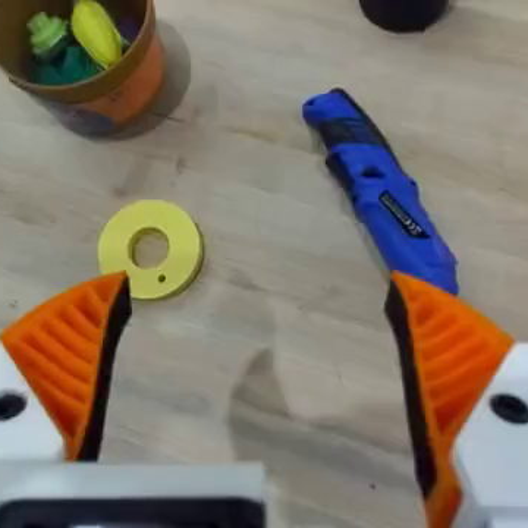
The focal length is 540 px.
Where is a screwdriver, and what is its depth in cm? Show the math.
Pixel: (377, 192)
Edges: (355, 212), (412, 179)
Span in the image = √((412 - 355)² + (212 - 179)²) = 66 px
True span ≈ 5.4 cm
Distance from the camera = focal length × true span / span in the image = 540 × 5.4 / 66 = 44.2 cm
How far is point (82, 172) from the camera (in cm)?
50.3
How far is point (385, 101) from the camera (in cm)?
49.3
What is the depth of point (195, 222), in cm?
48.1
